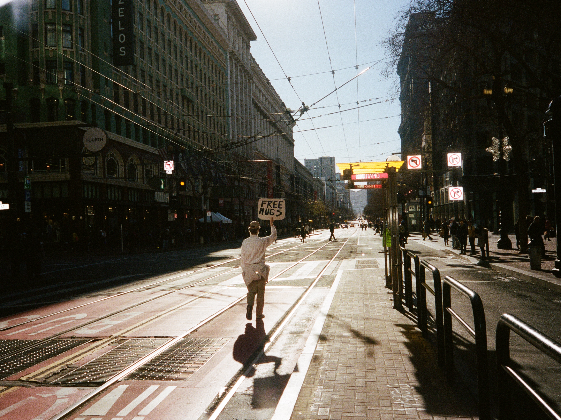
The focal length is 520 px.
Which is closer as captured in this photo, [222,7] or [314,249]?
[314,249]

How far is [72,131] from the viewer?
34.1 metres

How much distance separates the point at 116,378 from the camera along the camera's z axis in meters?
5.72

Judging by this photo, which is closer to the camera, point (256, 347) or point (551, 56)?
point (256, 347)

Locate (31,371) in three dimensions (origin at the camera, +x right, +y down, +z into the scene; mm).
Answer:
(-2954, 1920, 6190)

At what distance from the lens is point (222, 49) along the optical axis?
7712cm

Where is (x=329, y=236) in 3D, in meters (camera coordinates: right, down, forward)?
(6.13, 3.29, 65.57)

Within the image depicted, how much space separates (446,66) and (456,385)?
57.7ft

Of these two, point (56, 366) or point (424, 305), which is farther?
point (424, 305)

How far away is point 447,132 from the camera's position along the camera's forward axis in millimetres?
54196

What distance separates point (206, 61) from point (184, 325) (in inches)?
2503

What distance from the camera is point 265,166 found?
7325 cm

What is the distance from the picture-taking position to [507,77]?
4513 centimetres

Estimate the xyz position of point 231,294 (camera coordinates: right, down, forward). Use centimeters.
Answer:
(-121, 209, 1284)

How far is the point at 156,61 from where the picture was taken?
1987 inches

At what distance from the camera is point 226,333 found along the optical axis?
322 inches

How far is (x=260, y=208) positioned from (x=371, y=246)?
2625 centimetres

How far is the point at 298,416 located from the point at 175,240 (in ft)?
128

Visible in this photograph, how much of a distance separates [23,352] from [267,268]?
12.7 feet

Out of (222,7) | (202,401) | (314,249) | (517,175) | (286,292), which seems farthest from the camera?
(222,7)

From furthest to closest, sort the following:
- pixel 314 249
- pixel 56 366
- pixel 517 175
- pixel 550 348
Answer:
pixel 314 249, pixel 517 175, pixel 56 366, pixel 550 348

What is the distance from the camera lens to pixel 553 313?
9.35 meters

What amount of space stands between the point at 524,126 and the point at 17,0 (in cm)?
3867
